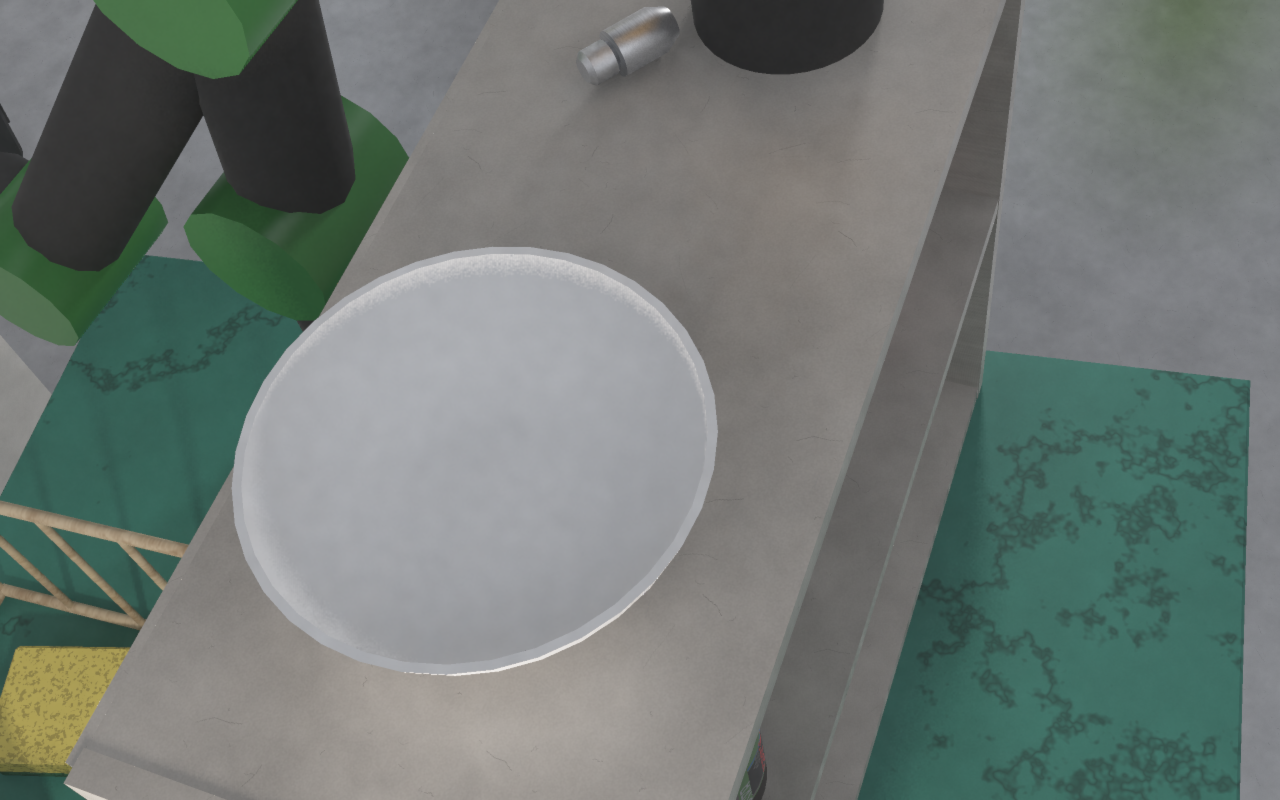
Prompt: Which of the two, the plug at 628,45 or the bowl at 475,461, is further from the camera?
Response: plug

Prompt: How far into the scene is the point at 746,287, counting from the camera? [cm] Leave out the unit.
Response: 51.8

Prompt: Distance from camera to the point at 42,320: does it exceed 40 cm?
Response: Yes

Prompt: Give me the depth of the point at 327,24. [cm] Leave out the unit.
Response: 231.7

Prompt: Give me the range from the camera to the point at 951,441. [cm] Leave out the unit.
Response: 87.7

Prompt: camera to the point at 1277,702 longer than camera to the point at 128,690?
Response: Yes

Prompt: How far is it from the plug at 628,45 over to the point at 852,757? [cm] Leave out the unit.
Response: 40.8

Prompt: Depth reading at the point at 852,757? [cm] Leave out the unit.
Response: 78.3

